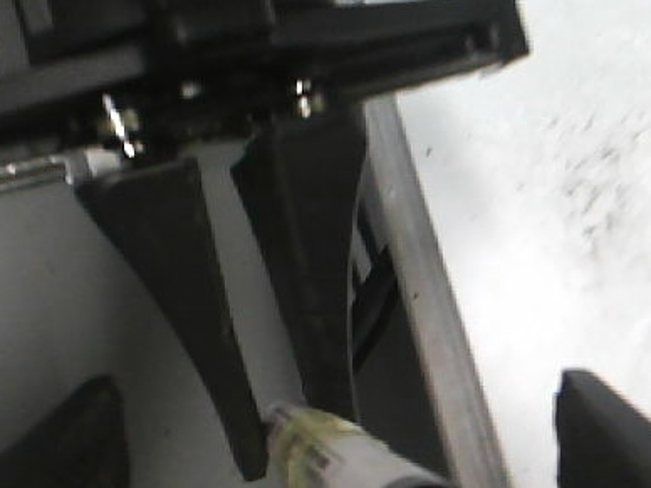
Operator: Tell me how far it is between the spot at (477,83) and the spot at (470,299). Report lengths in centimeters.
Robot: 9.0 cm
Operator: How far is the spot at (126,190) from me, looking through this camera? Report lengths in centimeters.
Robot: 15.7 cm
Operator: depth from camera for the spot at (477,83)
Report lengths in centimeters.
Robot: 33.1 cm
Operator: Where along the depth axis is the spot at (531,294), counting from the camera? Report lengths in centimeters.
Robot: 29.2 cm
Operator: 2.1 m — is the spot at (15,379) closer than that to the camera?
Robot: yes
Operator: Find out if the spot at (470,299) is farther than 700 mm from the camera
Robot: no
